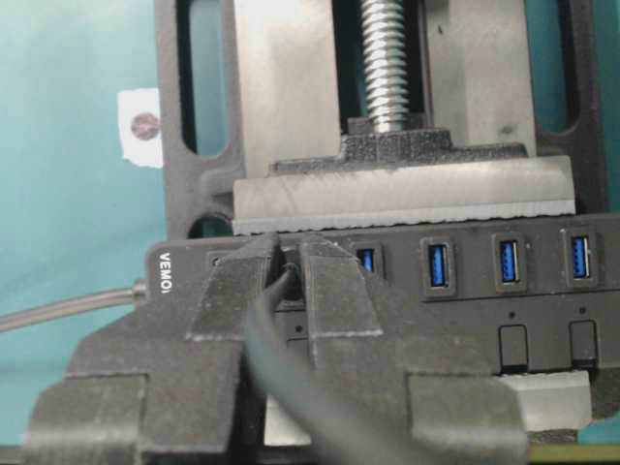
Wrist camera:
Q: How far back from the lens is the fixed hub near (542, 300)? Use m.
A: About 0.19 m.
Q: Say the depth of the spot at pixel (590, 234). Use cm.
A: About 18 cm.
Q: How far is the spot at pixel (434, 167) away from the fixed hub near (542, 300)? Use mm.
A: About 51 mm.
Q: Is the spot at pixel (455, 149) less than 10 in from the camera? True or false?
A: True.
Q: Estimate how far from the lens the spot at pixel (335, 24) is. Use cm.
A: About 22 cm.
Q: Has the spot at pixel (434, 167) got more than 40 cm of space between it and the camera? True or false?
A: False.
